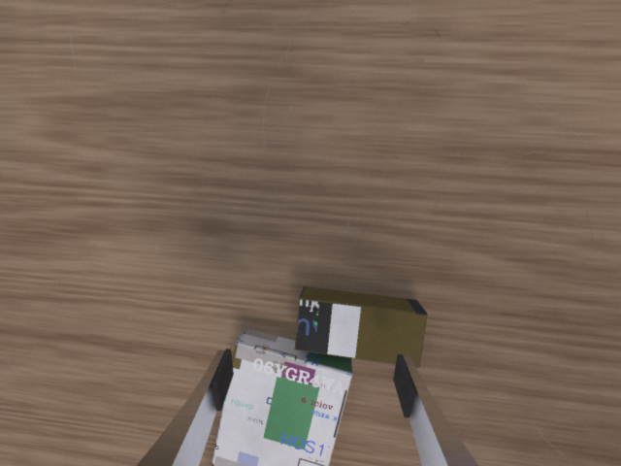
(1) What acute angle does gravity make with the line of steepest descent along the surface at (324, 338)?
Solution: 90°
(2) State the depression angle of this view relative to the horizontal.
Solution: 81°
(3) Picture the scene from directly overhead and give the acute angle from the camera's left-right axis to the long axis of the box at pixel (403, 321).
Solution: 5°
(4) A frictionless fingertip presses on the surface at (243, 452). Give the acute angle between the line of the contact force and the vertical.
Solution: 0°
